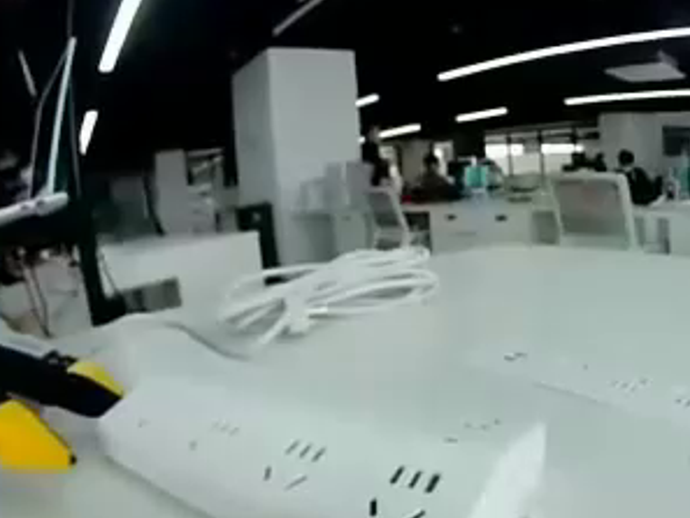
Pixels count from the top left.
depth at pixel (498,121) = 4.77 m
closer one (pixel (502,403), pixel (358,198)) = pixel (502,403)
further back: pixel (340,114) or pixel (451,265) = pixel (340,114)
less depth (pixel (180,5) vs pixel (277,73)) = pixel (180,5)
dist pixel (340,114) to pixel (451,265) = 4.30 m
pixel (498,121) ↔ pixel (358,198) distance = 2.03 m
